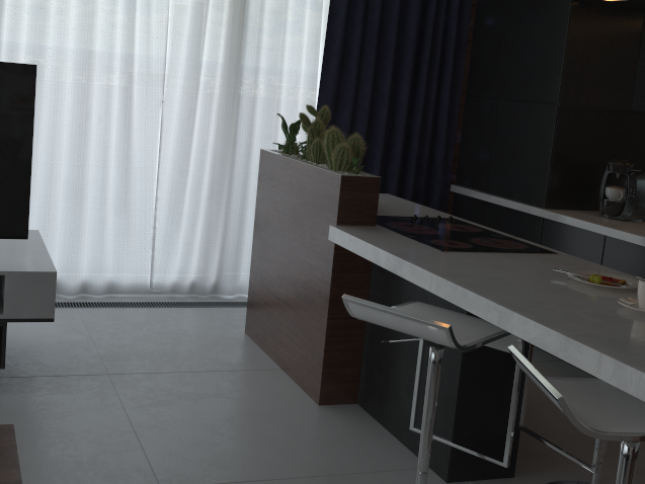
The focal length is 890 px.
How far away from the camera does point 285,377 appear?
4049 mm

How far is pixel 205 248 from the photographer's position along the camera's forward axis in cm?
527

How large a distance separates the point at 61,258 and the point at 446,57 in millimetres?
2629

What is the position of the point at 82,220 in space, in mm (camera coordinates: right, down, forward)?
(-1341, -122, 4945)

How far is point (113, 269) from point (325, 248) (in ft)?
6.06

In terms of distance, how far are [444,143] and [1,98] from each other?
300cm

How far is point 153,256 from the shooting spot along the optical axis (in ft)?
16.9

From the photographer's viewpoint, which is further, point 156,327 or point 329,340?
point 156,327

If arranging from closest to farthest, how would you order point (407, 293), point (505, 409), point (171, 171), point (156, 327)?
point (505, 409), point (407, 293), point (156, 327), point (171, 171)

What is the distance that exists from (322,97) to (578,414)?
352 centimetres

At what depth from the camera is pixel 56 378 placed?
12.2 feet

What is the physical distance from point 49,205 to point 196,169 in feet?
2.81

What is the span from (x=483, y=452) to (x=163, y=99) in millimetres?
2786

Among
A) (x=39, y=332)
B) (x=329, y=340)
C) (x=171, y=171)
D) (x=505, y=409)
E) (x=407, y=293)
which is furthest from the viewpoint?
(x=171, y=171)

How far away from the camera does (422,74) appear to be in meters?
5.49

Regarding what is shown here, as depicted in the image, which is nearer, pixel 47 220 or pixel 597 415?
pixel 597 415

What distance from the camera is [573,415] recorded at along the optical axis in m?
1.95

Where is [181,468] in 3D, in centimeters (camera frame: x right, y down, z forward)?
(-47, 76, 302)

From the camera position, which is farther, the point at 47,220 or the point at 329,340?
the point at 47,220

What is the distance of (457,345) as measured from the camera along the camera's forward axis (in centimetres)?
248

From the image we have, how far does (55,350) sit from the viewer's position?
408 cm

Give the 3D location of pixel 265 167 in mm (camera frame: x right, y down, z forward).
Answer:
(-282, -370, 4425)

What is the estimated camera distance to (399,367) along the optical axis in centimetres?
347
